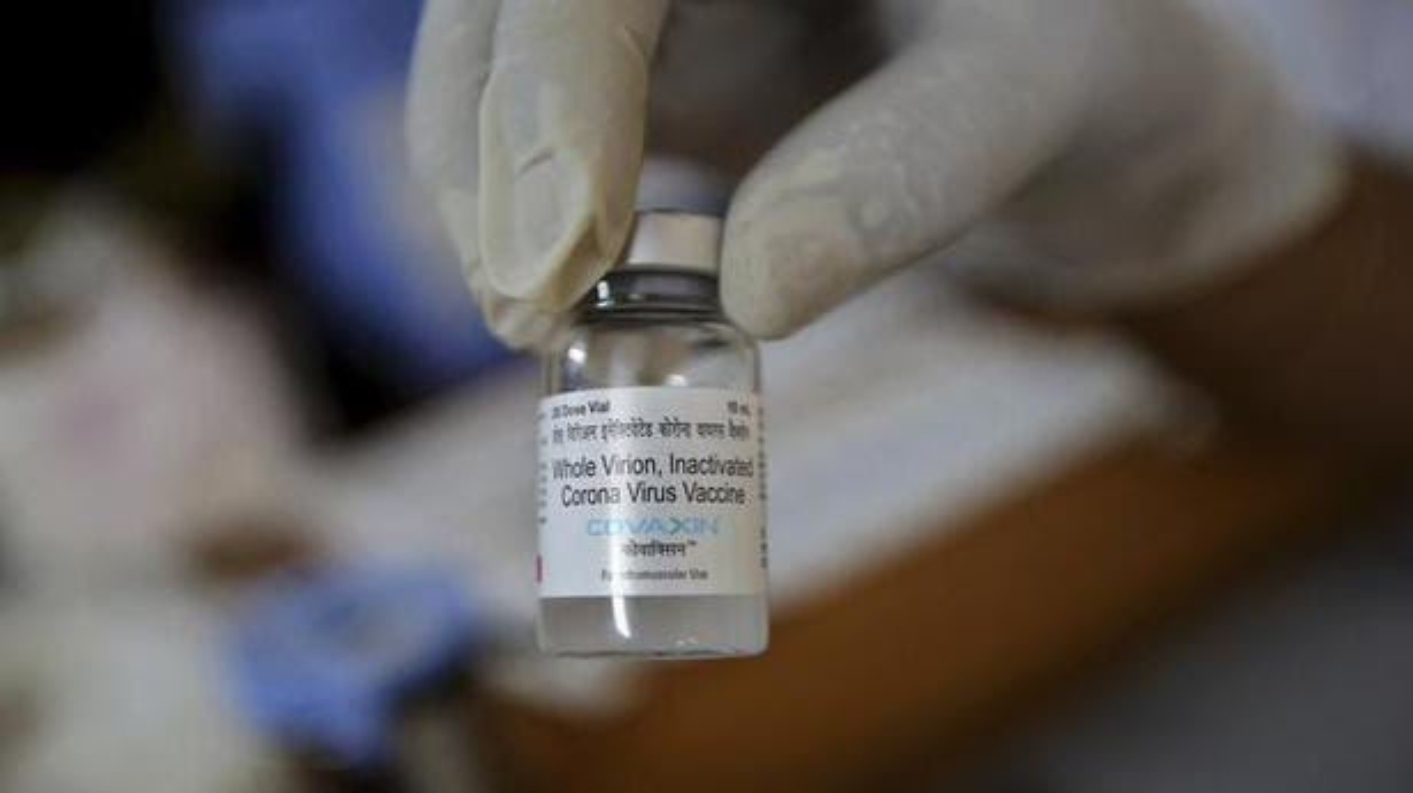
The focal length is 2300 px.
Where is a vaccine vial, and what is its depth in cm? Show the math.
Position in the image: (651, 460)
Endpoints: (646, 653), (660, 212)
Size in the image = sqrt((660 - 646)^2 + (653 - 212)^2) = 441 px
Physical size: about 4.7 cm
Depth = focal length * physical size / size in the image = 2300 * 4.7 / 441 = 24.5 cm
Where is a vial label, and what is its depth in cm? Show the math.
Position in the image: (651, 493)
Endpoints: (541, 497), (763, 490)
Size in the image = sqrt((763 - 541)^2 + (497 - 490)^2) = 222 px
Physical size: about 2.3 cm
Depth = focal length * physical size / size in the image = 2300 * 2.3 / 222 = 23.8 cm
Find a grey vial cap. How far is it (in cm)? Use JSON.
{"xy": [674, 242], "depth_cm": 24.8}
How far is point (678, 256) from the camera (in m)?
0.249
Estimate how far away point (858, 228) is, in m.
0.249
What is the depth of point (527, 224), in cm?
24.2
